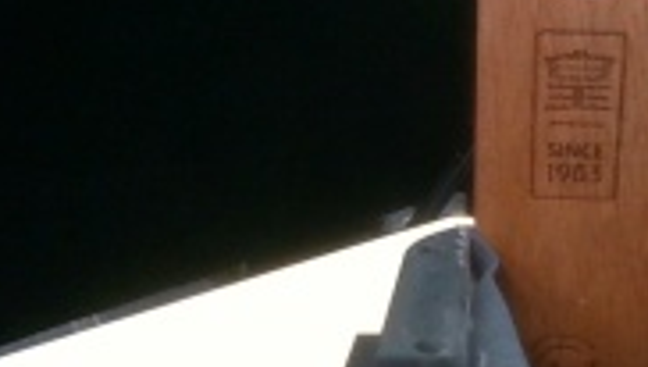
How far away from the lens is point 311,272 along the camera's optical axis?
0.72 m

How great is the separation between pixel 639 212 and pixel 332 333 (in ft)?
1.86

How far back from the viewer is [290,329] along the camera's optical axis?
650mm

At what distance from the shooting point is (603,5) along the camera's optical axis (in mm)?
86

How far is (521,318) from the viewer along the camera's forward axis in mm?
93

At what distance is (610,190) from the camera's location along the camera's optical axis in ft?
0.29

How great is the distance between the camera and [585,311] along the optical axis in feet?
0.29

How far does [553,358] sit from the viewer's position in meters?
0.09

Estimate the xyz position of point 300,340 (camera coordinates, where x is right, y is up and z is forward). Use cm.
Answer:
(-1.7, -12.7, 63.7)

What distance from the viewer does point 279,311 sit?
671 mm

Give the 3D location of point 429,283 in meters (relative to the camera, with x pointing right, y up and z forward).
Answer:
(0.012, -0.011, 0.087)

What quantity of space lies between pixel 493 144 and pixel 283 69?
2.827ft

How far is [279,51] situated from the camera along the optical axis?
0.93 m

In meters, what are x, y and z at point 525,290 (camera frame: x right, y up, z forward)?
(0.025, -0.013, 0.092)
